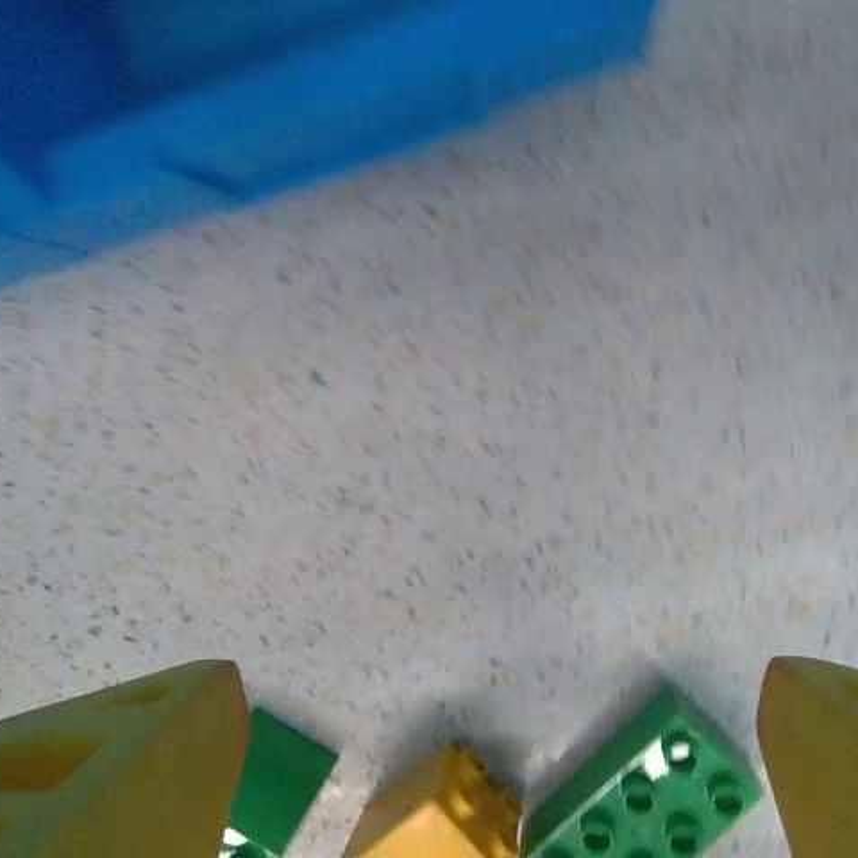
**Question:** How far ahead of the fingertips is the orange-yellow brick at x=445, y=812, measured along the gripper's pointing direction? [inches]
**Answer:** Still 2.0in.

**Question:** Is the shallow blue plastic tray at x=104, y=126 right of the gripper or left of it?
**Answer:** left

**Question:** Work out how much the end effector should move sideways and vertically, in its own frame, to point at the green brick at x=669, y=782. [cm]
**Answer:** It's 4.6cm right and 9.3cm down.

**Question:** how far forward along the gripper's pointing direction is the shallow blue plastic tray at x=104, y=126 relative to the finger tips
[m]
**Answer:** About 0.097m along the axis.

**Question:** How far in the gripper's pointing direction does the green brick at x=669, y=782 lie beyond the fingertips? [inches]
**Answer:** About 2.3in along the axis.

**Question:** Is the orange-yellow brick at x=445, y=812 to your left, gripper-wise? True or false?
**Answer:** True.

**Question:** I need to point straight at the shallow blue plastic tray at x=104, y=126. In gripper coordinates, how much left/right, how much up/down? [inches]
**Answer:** The gripper should go 3.4in left and 2.6in up.

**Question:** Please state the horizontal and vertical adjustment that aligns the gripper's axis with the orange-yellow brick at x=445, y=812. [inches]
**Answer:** It's 0.5in left and 3.8in down.

